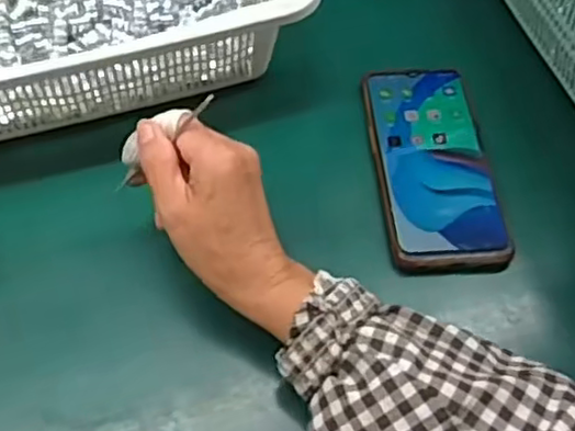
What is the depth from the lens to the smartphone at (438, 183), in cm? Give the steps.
Edges: (418, 70), (456, 271)
Real span across the view ≈ 13.8 cm
Span in pixels = √((456 - 418)² + (271 - 70)²) = 205 px
Focal length ≈ 720 px
Distance from the camera = focal length × real span / span in pixels = 720 × 13.8 / 205 = 48.5 cm
